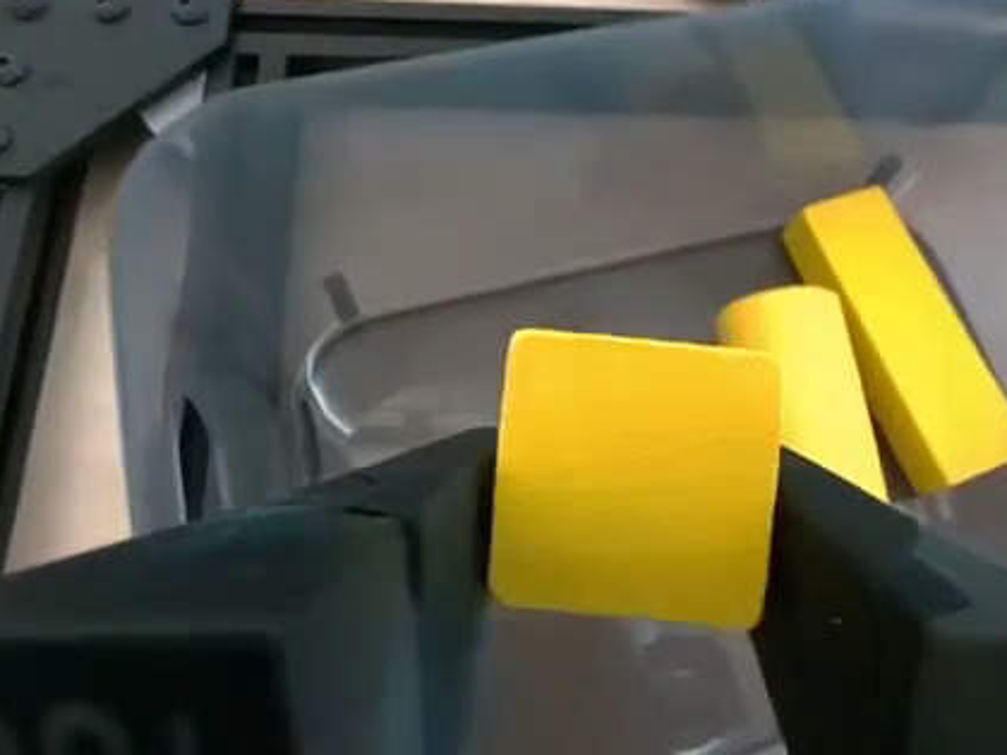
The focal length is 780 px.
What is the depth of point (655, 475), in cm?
8.4
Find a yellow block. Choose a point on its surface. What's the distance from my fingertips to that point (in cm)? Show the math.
Where the fingertips would meet: pixel (614, 467), depth: about 11.0 cm
Yellow block: pixel (638, 427), depth: about 8.5 cm
Ahead = object depth - fingertip depth = 8.5 - 11.0 = -2.5 cm
Right of the fingertips: about 0.0 cm
Down from the fingertips: about -0.9 cm
Straight-line distance = sqrt(ahead^2 + right^2 + down^2) = sqrt((-2.5)^2 + 0.0^2 + (-0.9)^2) = 2.7 cm
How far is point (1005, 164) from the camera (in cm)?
23.5
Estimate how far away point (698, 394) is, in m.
0.085
